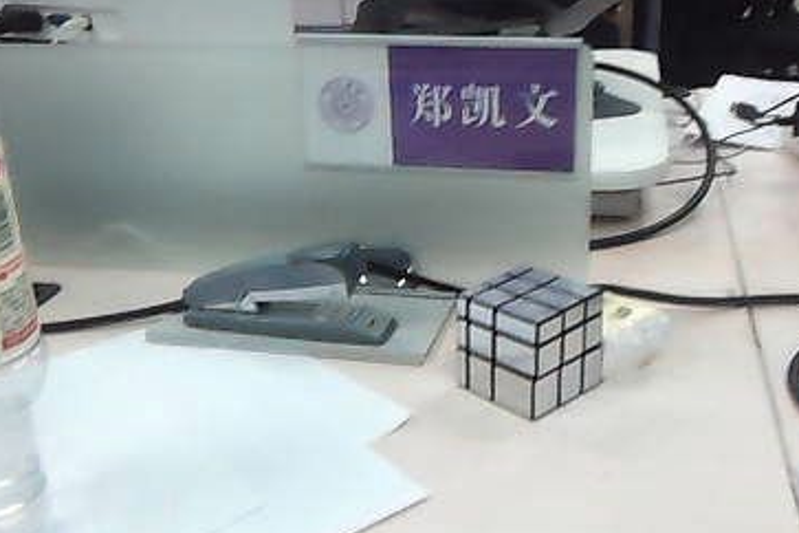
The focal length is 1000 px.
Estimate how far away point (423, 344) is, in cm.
60.3
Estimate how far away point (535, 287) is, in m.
0.543
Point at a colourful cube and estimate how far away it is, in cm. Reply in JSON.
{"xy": [529, 322], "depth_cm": 50.7}
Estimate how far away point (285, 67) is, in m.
0.651
